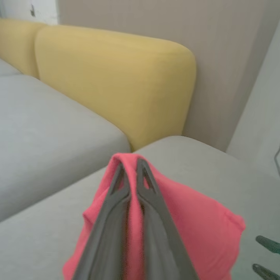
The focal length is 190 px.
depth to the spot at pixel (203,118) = 946 mm
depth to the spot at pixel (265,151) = 1026 mm
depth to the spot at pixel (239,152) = 1129 mm
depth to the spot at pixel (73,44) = 1016 mm
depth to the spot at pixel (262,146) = 1030 mm
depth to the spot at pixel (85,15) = 1300 mm
